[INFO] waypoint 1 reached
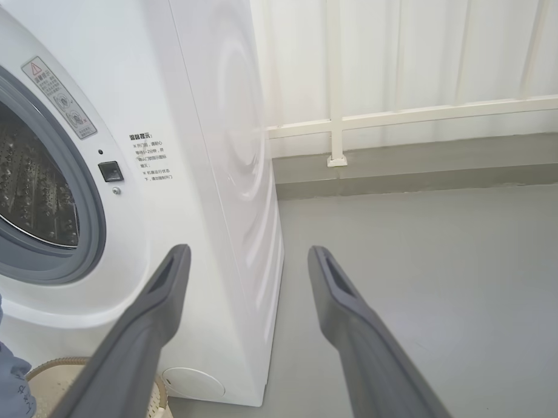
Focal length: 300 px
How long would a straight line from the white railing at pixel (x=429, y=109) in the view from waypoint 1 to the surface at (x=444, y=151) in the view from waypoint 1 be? 18.1 centimetres
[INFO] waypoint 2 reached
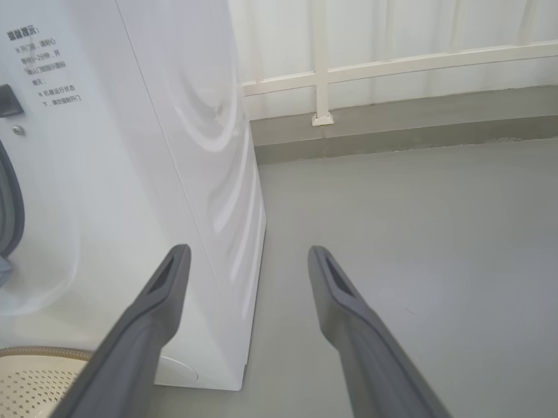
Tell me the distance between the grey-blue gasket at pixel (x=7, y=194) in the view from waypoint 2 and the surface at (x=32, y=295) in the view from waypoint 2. 16.5 centimetres
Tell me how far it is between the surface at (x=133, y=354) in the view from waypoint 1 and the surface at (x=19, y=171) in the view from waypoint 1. 59.8 centimetres
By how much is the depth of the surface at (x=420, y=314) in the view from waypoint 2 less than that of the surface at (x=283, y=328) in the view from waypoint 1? 13.3 centimetres
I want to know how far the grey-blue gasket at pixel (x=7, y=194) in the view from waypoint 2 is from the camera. 24.9 centimetres
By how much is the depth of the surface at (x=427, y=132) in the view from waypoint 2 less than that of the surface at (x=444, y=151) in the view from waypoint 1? 19.3 centimetres
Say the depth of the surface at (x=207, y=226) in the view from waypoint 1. 30.6 centimetres
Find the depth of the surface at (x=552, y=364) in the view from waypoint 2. 43.7 centimetres
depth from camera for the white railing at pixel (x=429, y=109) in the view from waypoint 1 112.1 centimetres
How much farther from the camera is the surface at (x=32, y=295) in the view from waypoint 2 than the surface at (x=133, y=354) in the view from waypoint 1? 27.5 centimetres
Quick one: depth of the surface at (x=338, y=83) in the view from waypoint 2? 116.4 centimetres
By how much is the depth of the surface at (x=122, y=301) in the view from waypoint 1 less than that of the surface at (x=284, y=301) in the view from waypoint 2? 19.3 centimetres
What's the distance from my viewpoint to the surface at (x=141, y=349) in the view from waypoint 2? 6.2 centimetres
